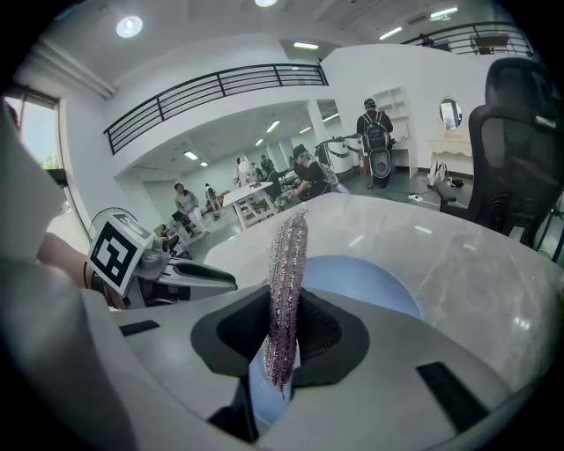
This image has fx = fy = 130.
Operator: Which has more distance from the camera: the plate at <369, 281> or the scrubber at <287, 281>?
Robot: plate
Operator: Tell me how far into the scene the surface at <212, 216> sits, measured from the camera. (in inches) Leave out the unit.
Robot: 196.3
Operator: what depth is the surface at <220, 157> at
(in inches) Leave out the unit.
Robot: 177.7
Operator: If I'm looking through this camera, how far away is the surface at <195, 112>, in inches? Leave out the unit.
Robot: 81.0
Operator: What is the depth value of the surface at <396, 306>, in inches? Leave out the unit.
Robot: 5.0
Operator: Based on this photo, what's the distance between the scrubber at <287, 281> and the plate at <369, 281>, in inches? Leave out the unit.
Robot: 6.6
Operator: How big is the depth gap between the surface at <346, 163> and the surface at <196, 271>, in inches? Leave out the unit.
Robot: 109.2
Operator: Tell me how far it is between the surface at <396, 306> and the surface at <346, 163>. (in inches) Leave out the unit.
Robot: 138.6
